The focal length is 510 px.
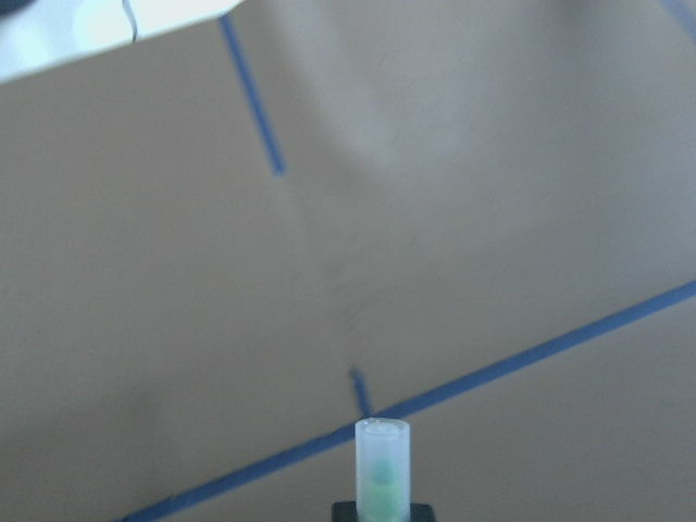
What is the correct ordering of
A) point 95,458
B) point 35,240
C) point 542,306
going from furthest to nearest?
point 35,240 > point 542,306 > point 95,458

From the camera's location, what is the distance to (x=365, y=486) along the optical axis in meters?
0.153

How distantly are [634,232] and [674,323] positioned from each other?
7.7 cm

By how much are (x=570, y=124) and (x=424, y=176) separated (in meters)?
0.142

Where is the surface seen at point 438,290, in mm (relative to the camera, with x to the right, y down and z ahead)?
(69, 21, 387)

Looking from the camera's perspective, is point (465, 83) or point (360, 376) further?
point (465, 83)

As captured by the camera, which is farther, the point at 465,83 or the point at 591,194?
the point at 465,83

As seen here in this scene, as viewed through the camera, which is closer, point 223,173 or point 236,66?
point 223,173

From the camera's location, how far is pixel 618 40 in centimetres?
48.8

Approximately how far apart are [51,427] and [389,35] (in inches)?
17.53

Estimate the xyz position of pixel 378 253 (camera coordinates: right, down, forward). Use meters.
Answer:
(0.024, -0.008, 0.401)

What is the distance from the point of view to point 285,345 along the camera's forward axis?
0.372 m

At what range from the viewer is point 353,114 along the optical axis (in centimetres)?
45.9

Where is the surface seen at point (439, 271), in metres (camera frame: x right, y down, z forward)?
(0.071, 0.006, 0.394)

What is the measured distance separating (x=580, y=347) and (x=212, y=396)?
26.6 centimetres

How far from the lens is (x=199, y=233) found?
0.413 meters

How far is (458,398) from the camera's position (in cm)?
35.3

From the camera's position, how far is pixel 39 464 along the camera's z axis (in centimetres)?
34.2

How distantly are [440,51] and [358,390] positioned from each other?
1.091ft

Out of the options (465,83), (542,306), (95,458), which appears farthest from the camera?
(465,83)

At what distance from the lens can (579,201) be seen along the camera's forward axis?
1.364 feet

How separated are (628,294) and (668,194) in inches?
4.05

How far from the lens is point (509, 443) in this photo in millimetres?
340
